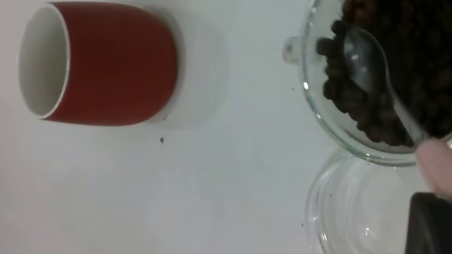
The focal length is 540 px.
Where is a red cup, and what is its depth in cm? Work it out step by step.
Pixel: (98, 61)
Edge pixels: (19, 60), (176, 67)
Apparent span = sqrt((176 - 19)**2 + (67 - 60)**2) = 157 px
True span ~ 11.4 cm
Depth = focal length * true span / apparent span = 540 * 11.4 / 157 = 39.2 cm
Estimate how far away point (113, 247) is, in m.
0.47
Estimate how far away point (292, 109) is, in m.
0.33
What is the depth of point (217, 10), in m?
0.38
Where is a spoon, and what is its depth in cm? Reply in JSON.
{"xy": [364, 57], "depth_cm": 21.0}
